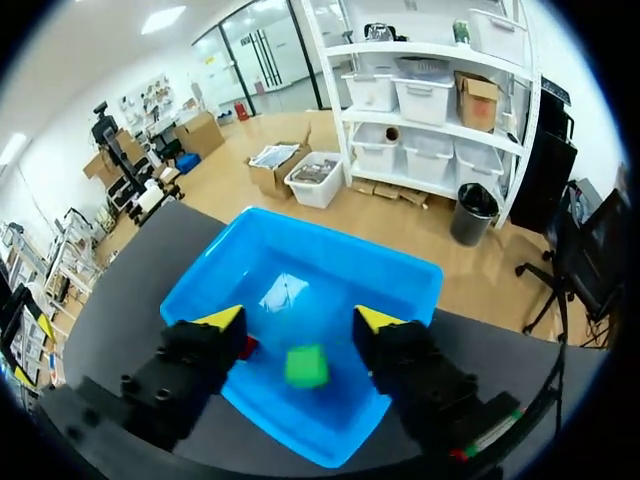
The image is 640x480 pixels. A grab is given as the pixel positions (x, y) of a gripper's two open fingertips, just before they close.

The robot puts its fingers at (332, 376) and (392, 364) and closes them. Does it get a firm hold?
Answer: No

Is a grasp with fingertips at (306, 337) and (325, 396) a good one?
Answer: Yes

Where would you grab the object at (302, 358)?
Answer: [[284, 370], [341, 364]]

